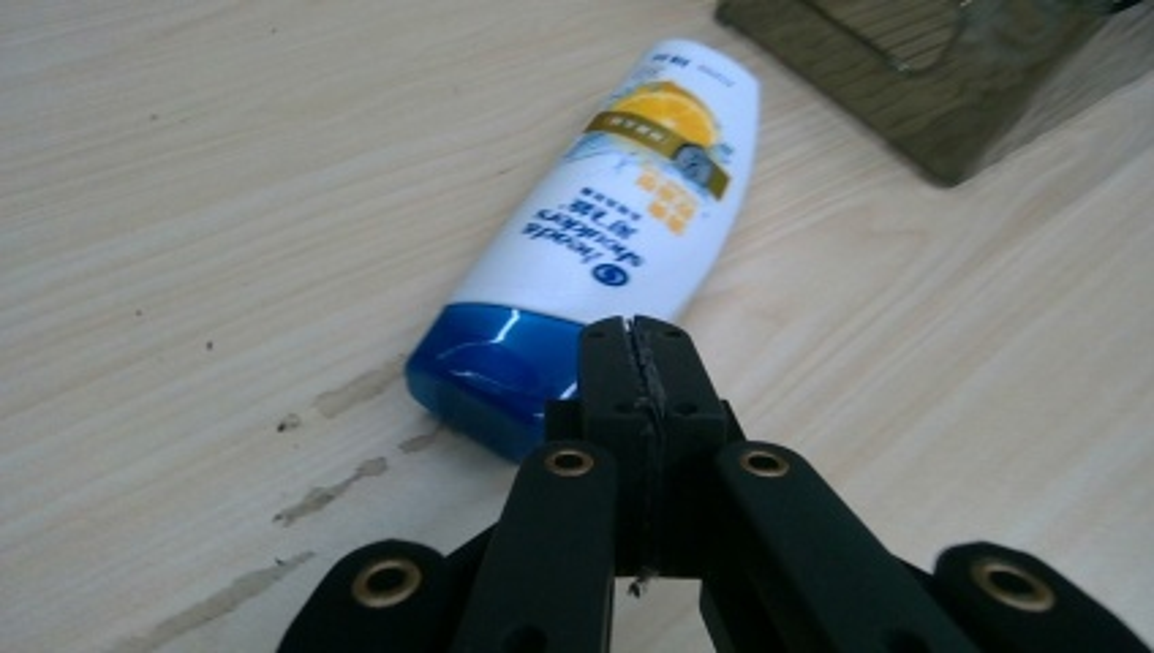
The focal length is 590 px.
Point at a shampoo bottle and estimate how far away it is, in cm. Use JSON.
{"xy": [600, 246], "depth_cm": 16.0}
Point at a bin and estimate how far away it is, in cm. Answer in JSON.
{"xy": [953, 82], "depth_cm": 22.1}
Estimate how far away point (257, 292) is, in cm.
18.4
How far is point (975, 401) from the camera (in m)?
0.189
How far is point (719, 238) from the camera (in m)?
0.186
